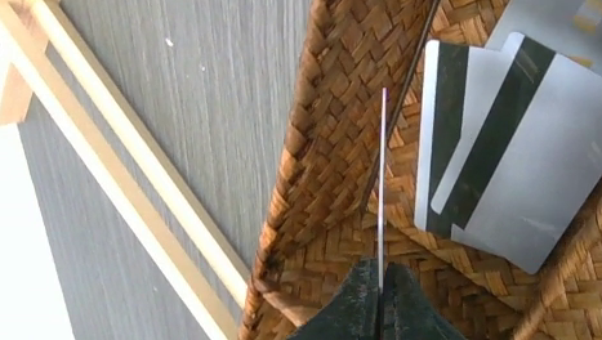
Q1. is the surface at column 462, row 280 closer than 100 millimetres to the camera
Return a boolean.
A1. False

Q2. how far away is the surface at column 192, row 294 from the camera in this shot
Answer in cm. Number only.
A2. 32.3

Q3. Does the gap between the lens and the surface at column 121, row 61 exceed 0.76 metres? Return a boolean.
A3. False

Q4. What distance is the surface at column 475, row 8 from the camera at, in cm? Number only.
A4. 20.2

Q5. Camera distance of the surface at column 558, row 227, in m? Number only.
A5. 0.206

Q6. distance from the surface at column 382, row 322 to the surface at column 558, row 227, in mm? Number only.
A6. 136

